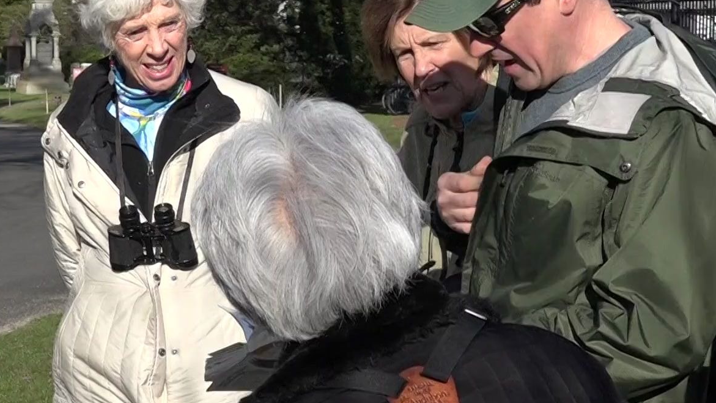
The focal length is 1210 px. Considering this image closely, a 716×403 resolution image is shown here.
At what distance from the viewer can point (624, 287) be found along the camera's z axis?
2124 mm

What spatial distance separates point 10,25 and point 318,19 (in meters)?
20.9

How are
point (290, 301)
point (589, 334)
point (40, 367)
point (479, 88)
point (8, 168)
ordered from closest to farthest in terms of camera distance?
point (290, 301)
point (589, 334)
point (479, 88)
point (40, 367)
point (8, 168)

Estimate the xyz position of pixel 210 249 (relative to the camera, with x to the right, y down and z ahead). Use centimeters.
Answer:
(-23, 7, 185)

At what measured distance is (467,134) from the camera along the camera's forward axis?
124 inches

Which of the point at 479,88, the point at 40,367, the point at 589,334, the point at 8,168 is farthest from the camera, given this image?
the point at 8,168

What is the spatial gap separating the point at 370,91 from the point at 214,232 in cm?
2421

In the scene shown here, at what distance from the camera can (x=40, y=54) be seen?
119 feet

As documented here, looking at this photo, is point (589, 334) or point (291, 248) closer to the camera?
point (291, 248)

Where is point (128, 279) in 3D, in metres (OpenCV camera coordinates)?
(-0.65, 0.22, 3.42)

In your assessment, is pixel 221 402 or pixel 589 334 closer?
pixel 589 334

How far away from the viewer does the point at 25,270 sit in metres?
10.1

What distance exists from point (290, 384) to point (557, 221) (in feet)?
2.24

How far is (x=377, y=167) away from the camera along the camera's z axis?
1848mm

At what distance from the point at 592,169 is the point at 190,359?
1525 millimetres

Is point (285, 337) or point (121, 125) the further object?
point (121, 125)

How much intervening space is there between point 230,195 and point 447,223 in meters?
0.93

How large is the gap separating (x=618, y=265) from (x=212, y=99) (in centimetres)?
171

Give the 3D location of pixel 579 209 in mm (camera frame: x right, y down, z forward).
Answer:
(395, 14, 2175)

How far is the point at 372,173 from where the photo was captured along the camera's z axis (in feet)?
6.02

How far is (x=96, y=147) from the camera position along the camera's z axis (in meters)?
3.46

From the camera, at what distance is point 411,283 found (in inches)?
71.4

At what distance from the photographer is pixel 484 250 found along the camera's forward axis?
7.64 ft
